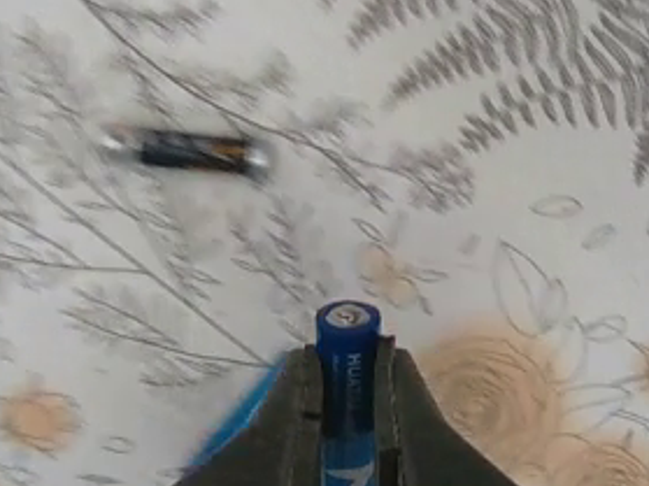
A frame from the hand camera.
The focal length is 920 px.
- Checking: how far is pixel x=550, y=224 from my camera right now? No need to be exact. Reply in plain English.
- Close to 23 cm.
- What depth would a depth sensor at the camera report for pixel x=645, y=222? No need to be exact. Reply in plain English.
- 23 cm from the camera.
- Where along the depth axis is pixel x=510, y=415, counting from the camera? No need to be exact. Reply in plain English.
- About 24 cm from the camera.
- Give the depth of pixel x=208, y=375 relative to the camera. No need to be exact. Reply in plain English.
- Its depth is about 24 cm.
- I want to know how far pixel x=170, y=326 is from the camera. No need to be exact. Reply in plain English.
- Estimated at 24 cm.
